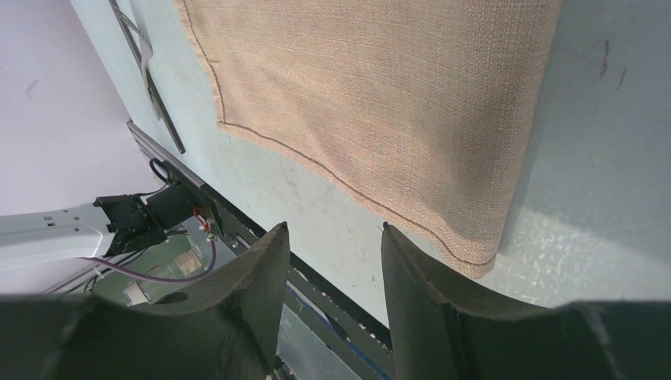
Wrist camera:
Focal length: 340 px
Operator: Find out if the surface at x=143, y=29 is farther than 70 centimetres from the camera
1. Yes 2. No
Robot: 2. No
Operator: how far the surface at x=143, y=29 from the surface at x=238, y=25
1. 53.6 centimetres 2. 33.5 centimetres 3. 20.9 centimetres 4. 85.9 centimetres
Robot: 3. 20.9 centimetres
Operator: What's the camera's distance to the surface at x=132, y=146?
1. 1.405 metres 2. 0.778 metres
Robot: 2. 0.778 metres
